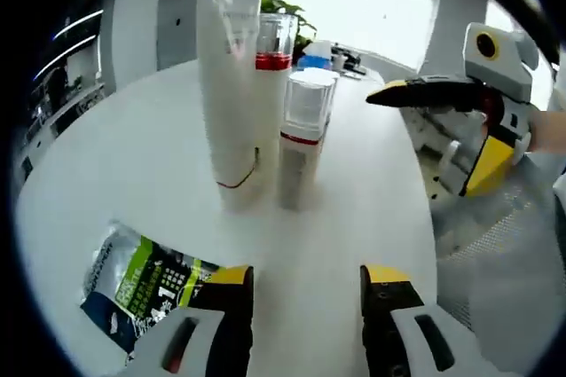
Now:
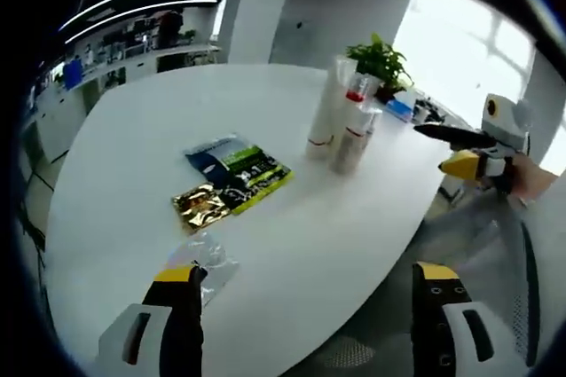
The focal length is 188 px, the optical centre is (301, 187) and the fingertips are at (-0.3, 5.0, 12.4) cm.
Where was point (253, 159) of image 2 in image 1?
[153, 271]
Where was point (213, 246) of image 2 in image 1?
out of view
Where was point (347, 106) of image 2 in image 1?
[265, 83]
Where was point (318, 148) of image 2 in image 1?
[240, 189]
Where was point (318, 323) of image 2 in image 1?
out of view
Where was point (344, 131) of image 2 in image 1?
[280, 139]
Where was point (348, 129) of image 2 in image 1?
[285, 135]
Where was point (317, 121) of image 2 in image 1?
[216, 144]
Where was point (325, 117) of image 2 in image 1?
[226, 127]
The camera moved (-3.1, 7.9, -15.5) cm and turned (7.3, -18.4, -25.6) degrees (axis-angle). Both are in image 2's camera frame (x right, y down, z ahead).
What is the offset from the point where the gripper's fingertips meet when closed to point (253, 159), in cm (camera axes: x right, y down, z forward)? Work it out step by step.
In image 1: (153, 271)
Lens distortion: large, but it has little effect on this depth
Without the rotation = (153, 271) rotated by (-7.3, 18.4, 25.6) degrees = (207, 230)
Parallax in y = 230 - 159 = 71 px
Pixels from centre = 230 - 187 = 43 px
Depth = (focal length * move down - pixels from centre * move ahead) / parallax = (188 * 7.9 - 43 * (-15.5)) / 71 = (1485.2 - (-666.5)) / 71 = 2151.7 / 71 = 30.3 cm
Right of the camera ~ -8.0 cm
Down from the camera ~ -4.8 cm
From the fingertips = (right, down, depth) - fingertips = (-8.0, -4.8, 30.3) - (-0.3, 5.0, 12.4) = (-7.7, -9.8, 17.9) cm
Would the fingertips close on that exact spot? no
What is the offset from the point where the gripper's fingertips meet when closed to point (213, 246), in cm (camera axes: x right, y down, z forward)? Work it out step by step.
In image 1: out of view, so can't triangulate
Depth ~ 18.2 cm
Right of the camera ~ -9.7 cm
Down from the camera ~ 6.4 cm
From the fingertips = (right, down, depth) - fingertips = (-9.7, 6.4, 18.2) - (-0.3, 5.0, 12.4) = (-9.4, 1.4, 5.8) cm
Would the fingertips close on that exact spot? no
